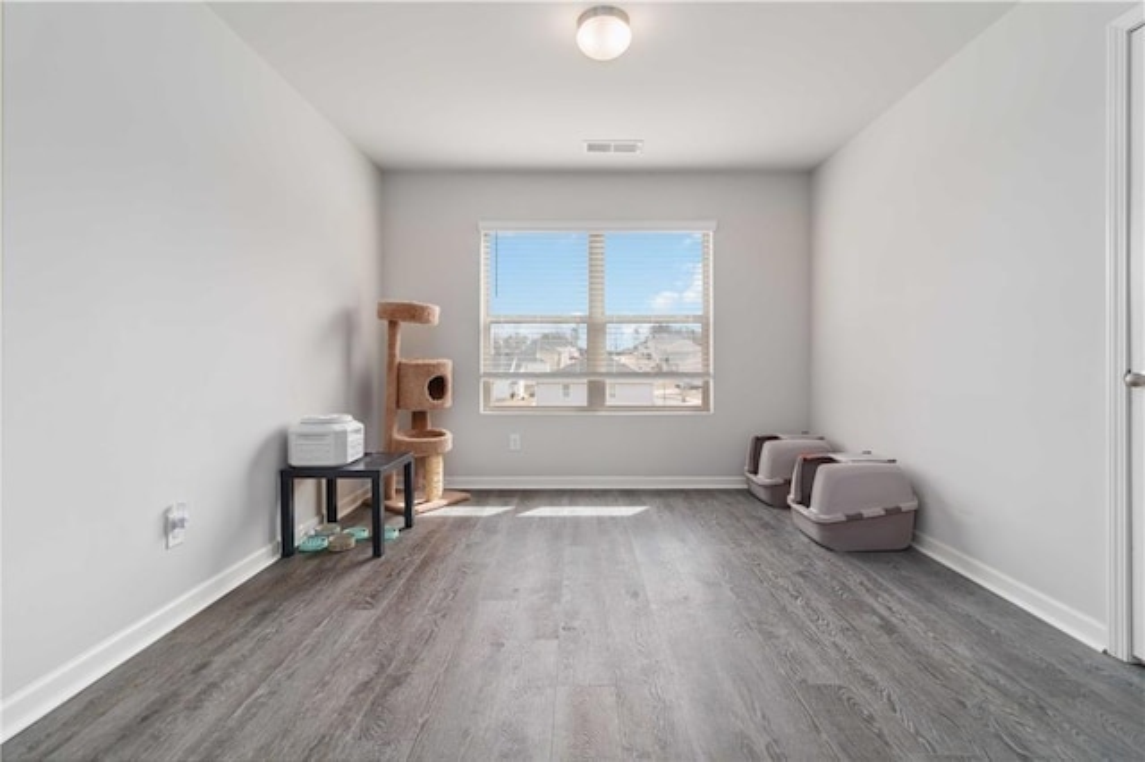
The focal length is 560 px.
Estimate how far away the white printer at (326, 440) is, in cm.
274.8
